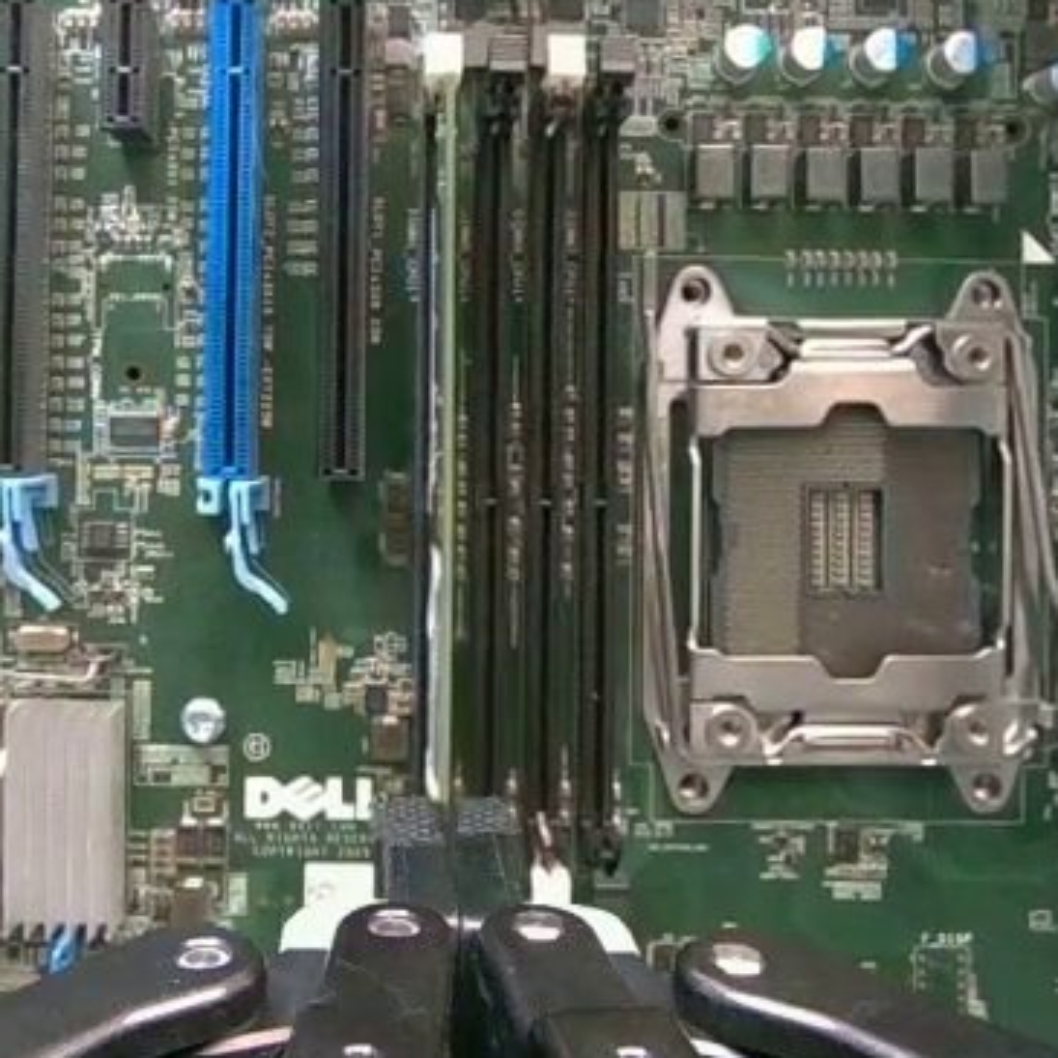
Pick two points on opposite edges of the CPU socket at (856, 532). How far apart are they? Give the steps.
Real span ≈ 8.4 cm
Endpoints: (855, 321), (859, 767)
Apparent span = √((859 - 855)² + (767 - 321)²) = 446 px
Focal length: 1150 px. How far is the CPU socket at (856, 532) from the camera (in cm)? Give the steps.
Distance from the camera = focal length × real span / apparent span = 1150 × 8.4 / 446 = 21.7 cm
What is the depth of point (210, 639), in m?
0.218
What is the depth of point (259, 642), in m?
0.218
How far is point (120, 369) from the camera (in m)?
0.220
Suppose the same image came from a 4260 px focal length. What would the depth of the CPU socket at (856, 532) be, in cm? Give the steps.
Distance from the camera = focal length × real span / apparent span = 4260 × 8.4 / 446 = 80.2 cm
